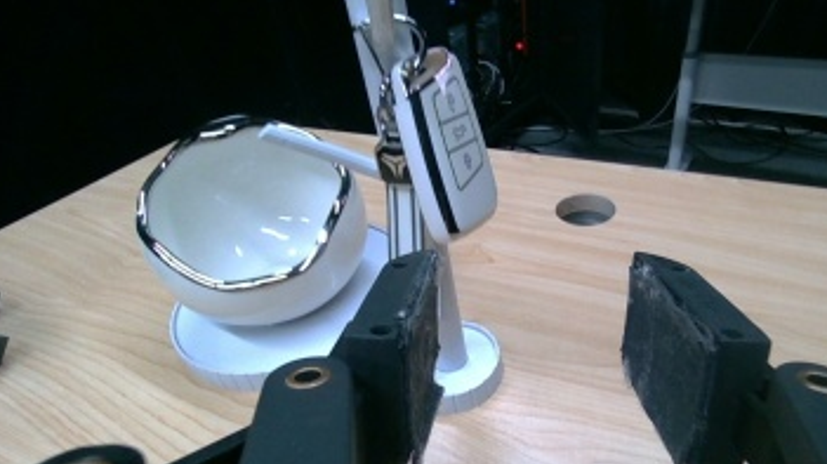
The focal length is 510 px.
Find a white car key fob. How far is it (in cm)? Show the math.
Pixel: (453, 177)
Opposite edges: (419, 61), (468, 231)
Size in pixels = √((468 - 419)² + (231 - 61)²) = 177 px
Real size ≈ 6.3 cm
Distance = focal length × real size / size in pixels = 510 × 6.3 / 177 = 18.2 cm
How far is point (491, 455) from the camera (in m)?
0.263
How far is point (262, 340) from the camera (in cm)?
32.8
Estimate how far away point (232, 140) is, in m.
0.317
